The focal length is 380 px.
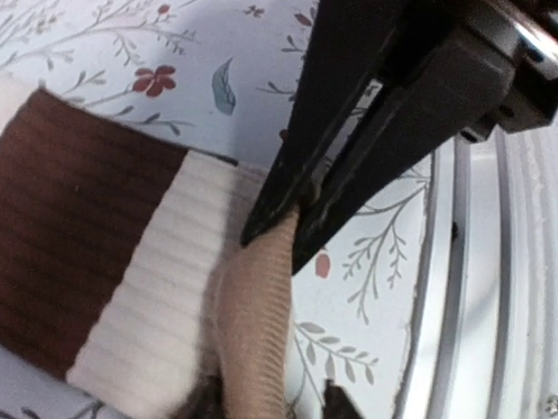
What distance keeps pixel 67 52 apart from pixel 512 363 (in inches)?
8.80

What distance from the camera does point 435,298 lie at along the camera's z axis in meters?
0.131

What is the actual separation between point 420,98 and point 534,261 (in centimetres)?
12.5

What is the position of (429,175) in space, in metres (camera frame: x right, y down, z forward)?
(0.065, -0.014, 0.156)

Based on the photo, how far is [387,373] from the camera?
0.114 metres

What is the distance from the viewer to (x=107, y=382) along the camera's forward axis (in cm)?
8.8

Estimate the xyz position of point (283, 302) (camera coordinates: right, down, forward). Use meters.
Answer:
(0.001, 0.024, 0.096)

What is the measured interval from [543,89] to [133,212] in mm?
129

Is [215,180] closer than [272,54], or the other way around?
[215,180]

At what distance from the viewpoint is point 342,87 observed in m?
0.083

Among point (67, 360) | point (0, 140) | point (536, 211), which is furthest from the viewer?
point (536, 211)

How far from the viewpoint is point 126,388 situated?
88 mm

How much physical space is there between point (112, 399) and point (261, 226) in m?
0.062

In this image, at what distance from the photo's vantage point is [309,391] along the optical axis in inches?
4.18

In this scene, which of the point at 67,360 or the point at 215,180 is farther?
the point at 215,180

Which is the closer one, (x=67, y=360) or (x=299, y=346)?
(x=67, y=360)

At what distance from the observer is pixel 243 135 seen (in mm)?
138

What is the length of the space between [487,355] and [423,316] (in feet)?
0.114

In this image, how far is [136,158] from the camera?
4.67 inches

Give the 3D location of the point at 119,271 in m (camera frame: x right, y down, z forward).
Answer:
(-0.045, 0.018, 0.101)

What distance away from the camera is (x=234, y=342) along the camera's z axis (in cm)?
9.0

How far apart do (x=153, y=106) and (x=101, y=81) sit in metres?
0.025

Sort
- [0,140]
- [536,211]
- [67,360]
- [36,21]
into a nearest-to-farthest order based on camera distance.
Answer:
1. [67,360]
2. [0,140]
3. [36,21]
4. [536,211]
